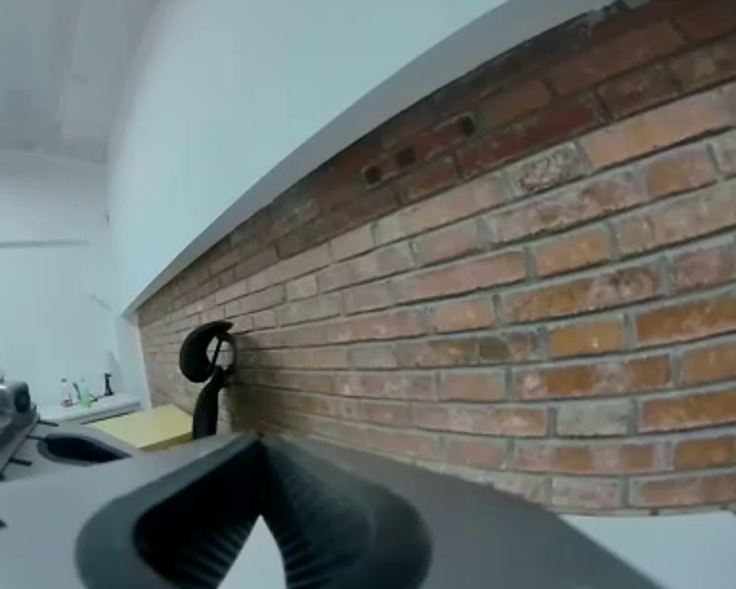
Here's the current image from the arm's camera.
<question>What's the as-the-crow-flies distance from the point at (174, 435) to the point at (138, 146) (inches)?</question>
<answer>56.1 inches.</answer>
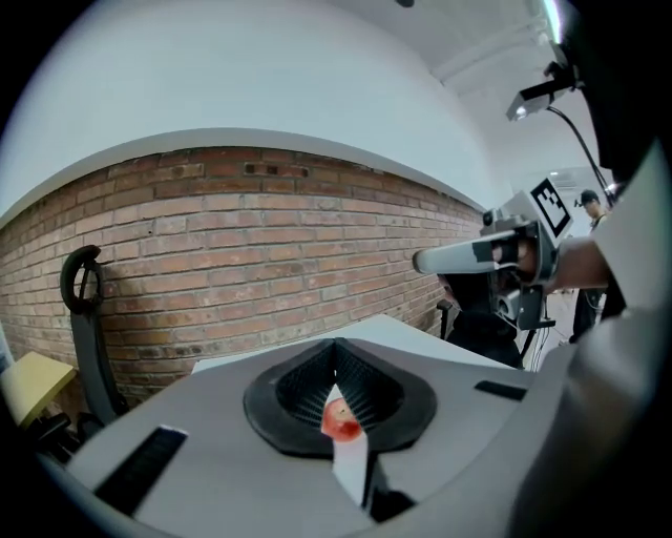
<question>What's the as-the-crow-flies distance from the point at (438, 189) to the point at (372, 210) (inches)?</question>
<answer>22.9 inches.</answer>
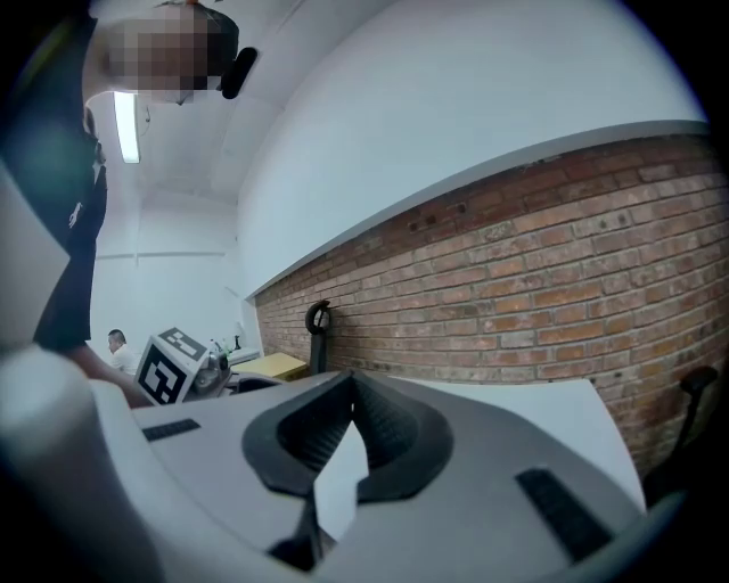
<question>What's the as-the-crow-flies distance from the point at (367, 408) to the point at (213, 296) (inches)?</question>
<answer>94.8 inches.</answer>
